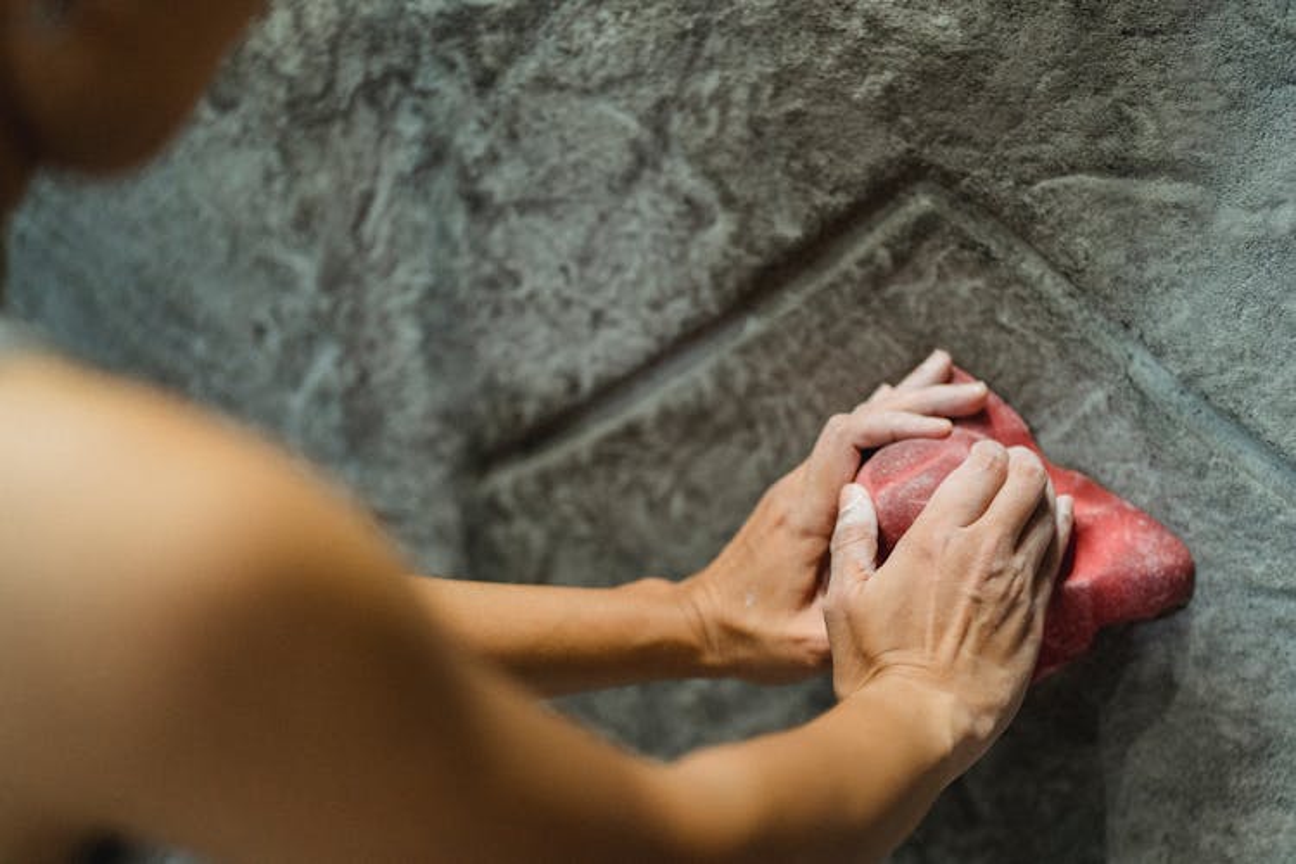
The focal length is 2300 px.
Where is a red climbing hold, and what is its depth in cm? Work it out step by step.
Position in the image: (1099, 536)
Opposite edges: (889, 446), (1179, 605)
Apparent span = √((1179 − 889)² + (605 − 446)²) = 331 px
Actual span ≈ 18.0 cm
Depth = focal length × actual span ÷ apparent span = 2300 × 18.0 ÷ 331 = 125.1 cm
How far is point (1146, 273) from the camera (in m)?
1.244
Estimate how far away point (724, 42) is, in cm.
131.4
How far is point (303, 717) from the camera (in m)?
0.933
